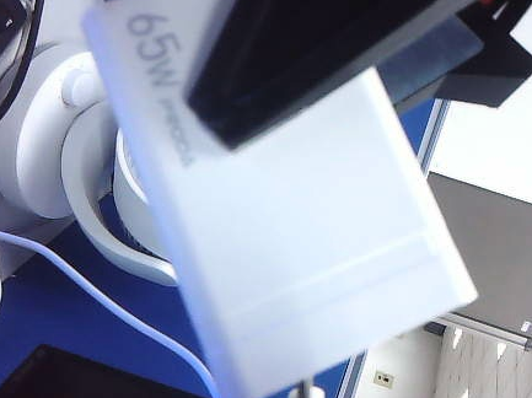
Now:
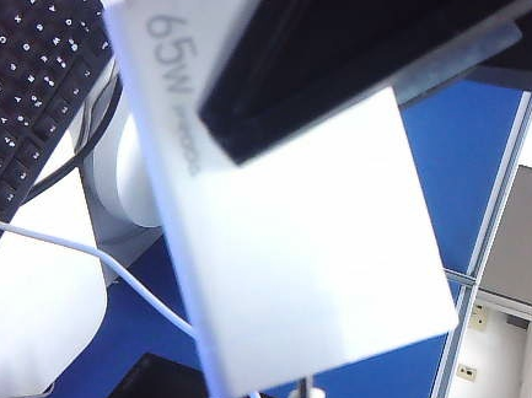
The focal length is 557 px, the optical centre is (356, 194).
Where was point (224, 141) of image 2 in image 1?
moved
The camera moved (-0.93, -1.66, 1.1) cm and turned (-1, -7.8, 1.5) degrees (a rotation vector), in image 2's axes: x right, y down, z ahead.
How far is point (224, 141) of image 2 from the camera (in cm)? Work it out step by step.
Same point in image 1: it moved, so can't triangulate
Depth ≈ 9.2 cm
